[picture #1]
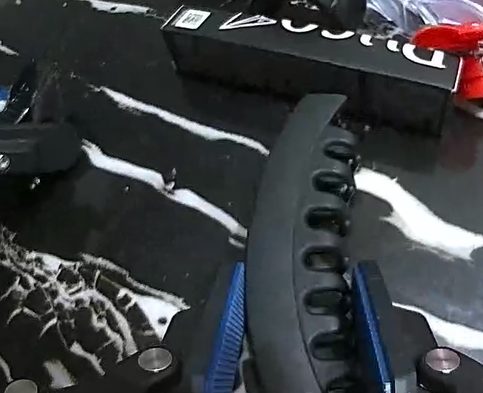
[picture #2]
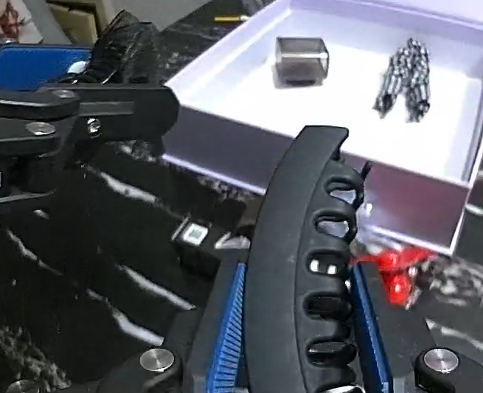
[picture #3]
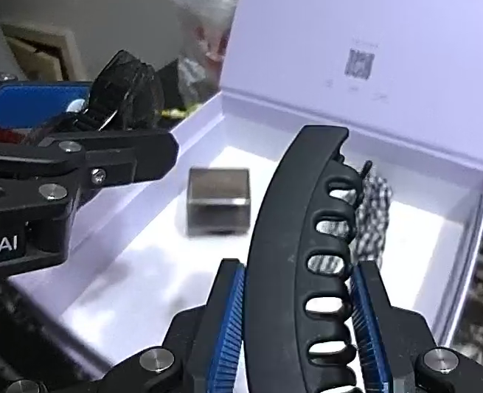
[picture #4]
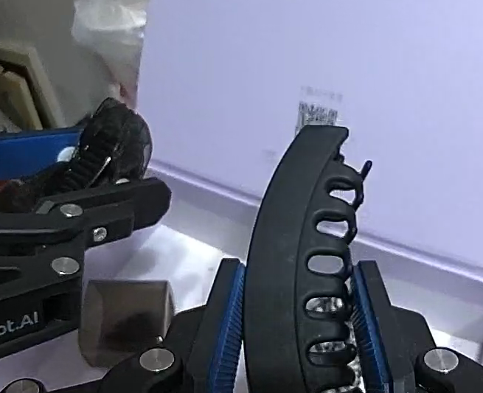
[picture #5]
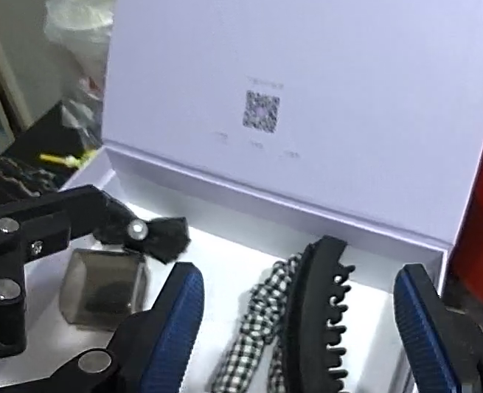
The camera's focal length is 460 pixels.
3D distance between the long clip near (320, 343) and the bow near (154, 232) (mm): 121
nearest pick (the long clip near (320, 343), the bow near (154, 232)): long clip
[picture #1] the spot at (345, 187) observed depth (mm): 133
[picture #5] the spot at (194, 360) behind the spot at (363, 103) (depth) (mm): 39
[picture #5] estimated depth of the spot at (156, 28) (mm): 247
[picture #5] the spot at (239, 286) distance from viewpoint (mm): 273
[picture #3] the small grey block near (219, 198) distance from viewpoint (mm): 306
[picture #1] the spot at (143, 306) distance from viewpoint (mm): 142
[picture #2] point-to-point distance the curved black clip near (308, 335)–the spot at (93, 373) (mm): 174
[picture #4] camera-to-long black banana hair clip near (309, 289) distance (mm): 113
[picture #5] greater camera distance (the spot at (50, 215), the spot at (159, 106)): spot at (159, 106)
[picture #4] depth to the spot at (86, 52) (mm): 273
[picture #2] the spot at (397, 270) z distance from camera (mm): 231
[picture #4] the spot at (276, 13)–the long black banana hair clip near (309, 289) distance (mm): 133
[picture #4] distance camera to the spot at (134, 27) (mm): 243
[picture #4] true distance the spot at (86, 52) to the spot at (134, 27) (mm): 49
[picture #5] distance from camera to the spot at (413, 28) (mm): 184
